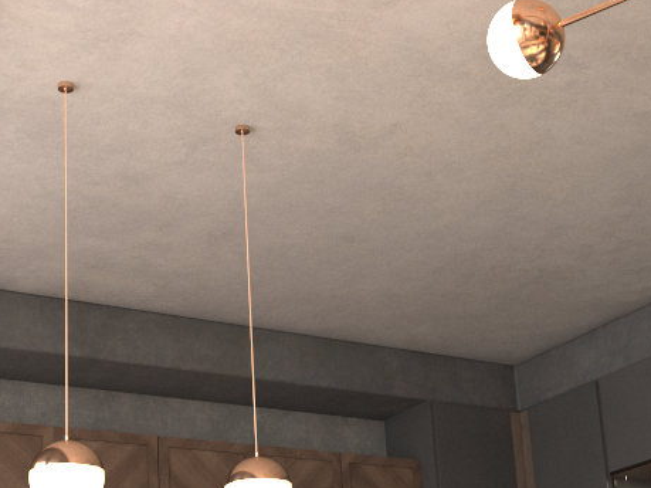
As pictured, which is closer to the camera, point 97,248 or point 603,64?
point 603,64

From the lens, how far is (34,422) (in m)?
6.60

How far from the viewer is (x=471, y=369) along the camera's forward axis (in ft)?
25.2

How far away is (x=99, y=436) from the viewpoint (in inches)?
251

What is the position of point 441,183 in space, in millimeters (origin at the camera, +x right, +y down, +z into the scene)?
(500, -253, 5455)

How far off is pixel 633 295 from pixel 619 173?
1555mm

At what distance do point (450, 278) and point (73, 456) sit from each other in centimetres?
295

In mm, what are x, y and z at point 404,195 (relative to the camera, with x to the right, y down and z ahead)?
(347, -208, 5540)

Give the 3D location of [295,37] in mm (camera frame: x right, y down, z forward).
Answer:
(-99, -687, 4386)

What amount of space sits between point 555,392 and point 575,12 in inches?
143

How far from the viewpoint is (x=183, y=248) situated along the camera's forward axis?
594 centimetres

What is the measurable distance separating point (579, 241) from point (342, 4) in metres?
2.35

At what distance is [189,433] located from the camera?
23.1 ft

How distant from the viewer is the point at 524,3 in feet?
10.3

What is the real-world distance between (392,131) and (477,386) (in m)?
3.02

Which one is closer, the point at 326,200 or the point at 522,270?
the point at 326,200

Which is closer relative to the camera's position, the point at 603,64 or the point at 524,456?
the point at 603,64

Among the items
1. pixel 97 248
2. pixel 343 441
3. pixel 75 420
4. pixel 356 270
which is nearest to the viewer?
pixel 97 248

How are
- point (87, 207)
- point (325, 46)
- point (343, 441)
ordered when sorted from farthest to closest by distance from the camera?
point (343, 441)
point (87, 207)
point (325, 46)

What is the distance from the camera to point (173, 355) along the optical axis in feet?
21.7

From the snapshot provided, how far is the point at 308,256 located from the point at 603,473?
7.40ft

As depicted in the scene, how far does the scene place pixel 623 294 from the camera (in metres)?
6.81

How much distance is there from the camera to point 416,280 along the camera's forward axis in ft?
21.2
